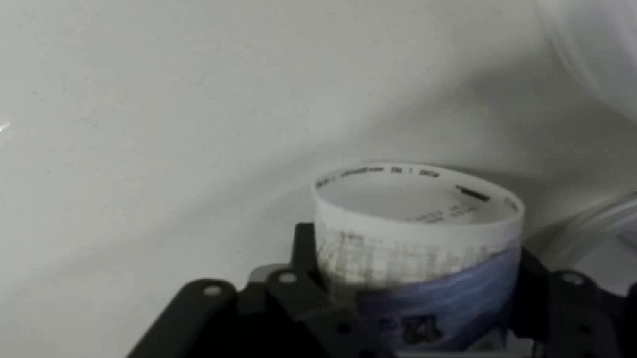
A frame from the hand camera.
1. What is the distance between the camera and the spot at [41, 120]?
approx. 6.1 inches
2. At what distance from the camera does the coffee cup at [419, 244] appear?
approx. 4.7 inches
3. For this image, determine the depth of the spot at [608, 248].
approx. 7.0 inches
